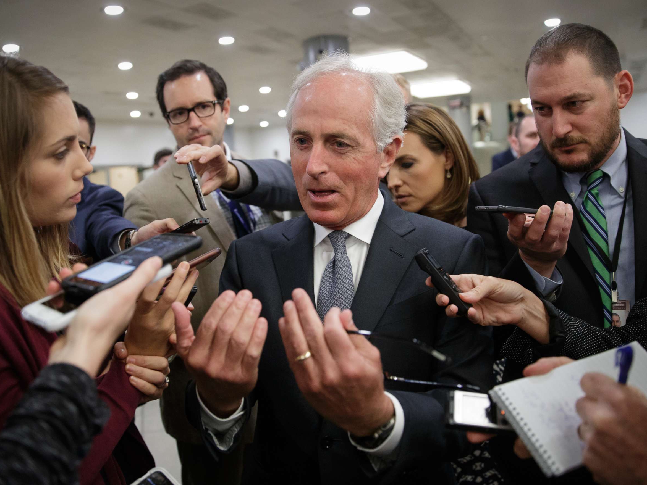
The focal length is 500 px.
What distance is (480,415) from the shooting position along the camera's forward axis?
3.46 ft

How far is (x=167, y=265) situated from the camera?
107cm

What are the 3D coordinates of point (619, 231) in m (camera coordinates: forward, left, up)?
(1.84, -1.09, 0.04)

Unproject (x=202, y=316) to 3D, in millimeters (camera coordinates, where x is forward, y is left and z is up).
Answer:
(2423, 583, -358)

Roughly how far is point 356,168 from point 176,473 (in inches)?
124

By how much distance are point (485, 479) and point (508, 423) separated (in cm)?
91

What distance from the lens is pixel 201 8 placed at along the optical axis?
259 inches

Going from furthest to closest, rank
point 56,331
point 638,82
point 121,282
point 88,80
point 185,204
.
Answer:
point 638,82, point 88,80, point 185,204, point 56,331, point 121,282

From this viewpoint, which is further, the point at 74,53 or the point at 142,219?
the point at 74,53

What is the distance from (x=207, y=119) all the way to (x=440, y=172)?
134 cm

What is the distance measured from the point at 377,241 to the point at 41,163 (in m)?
0.95

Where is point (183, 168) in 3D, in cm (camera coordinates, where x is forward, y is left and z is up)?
(260, 73, 39)

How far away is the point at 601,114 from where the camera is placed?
1.85 m

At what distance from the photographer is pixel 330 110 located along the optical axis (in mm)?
1527

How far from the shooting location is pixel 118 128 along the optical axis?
16.0 meters

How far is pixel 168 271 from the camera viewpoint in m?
1.06

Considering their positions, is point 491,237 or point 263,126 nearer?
point 491,237

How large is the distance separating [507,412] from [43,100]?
1.27 metres

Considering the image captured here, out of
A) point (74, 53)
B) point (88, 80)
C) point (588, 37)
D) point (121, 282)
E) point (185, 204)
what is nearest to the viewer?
point (121, 282)

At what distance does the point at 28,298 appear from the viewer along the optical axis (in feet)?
3.77

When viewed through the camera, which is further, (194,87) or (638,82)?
(638,82)

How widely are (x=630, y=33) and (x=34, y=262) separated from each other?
10707 mm

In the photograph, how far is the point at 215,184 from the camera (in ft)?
7.14
